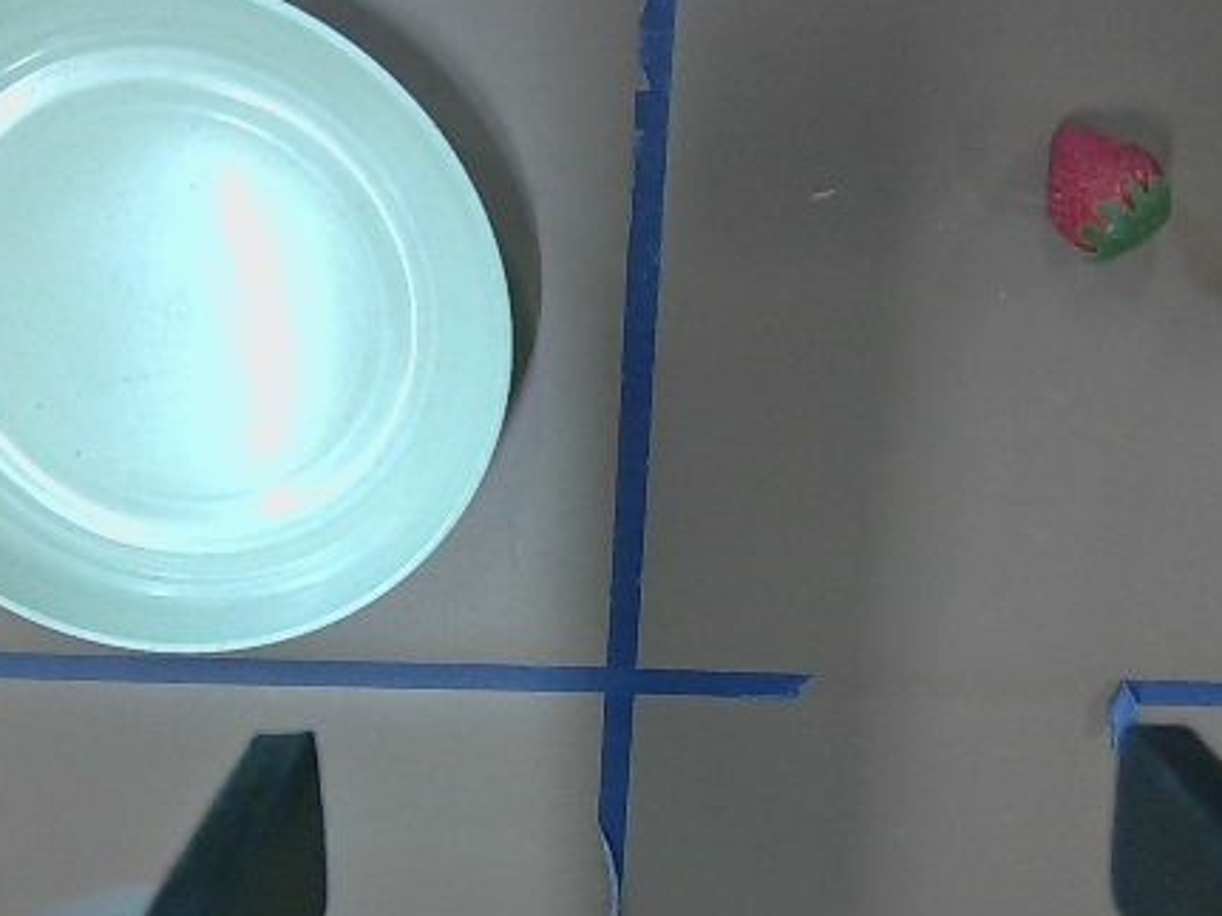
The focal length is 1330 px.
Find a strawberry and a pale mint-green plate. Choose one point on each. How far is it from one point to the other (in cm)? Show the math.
Strawberry: pixel (1104, 185), depth ~ 35.8 cm
Pale mint-green plate: pixel (154, 307), depth ~ 38.6 cm
Difference across the image ~ 26.8 cm
Depth difference = 38.6 - 35.8 = 2.8 cm
Straight-line distance = sqrt(difference across the image**2 + depth difference**2) = sqrt(26.8**2 + 2.8**2) = 26.9 cm
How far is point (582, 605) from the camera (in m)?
0.430
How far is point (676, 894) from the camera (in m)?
0.473
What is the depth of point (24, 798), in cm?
45.2
